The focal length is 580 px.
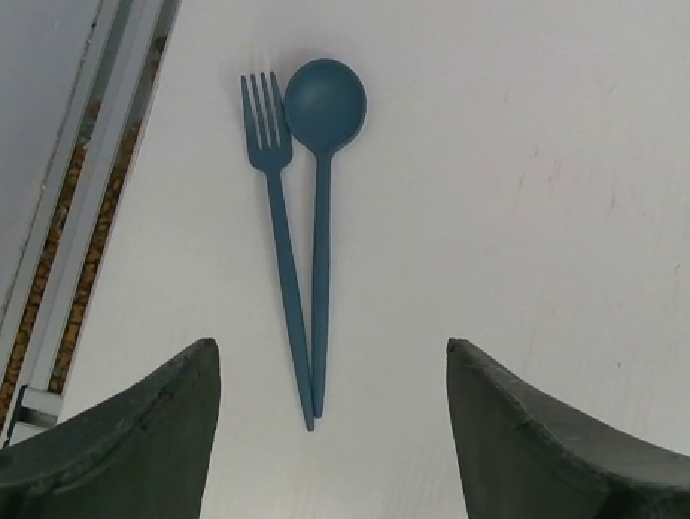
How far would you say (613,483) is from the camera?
0.060 metres

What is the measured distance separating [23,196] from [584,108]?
1.039 ft

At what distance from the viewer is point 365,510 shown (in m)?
0.282

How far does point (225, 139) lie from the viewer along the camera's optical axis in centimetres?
30.5

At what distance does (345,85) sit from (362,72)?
0.079 ft

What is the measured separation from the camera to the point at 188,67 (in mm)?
310

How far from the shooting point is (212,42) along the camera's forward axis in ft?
1.024

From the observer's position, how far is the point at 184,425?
114 mm

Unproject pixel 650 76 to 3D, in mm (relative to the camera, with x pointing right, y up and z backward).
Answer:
(163, 97, -313)

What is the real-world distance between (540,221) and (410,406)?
0.116 metres

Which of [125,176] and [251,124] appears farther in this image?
[125,176]

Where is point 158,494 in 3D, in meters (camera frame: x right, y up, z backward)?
(-0.032, -0.041, -0.098)

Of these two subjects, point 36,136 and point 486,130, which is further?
point 36,136

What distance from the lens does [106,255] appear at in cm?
29.9

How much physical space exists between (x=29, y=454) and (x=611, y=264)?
11.33 inches

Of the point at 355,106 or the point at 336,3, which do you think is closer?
the point at 355,106

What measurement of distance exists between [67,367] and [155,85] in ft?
0.517

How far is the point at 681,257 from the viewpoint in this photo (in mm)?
301

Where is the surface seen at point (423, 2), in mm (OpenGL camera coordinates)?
(42, 138, -317)

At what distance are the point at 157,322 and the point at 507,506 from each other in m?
0.233

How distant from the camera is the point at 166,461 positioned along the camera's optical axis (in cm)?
10.2
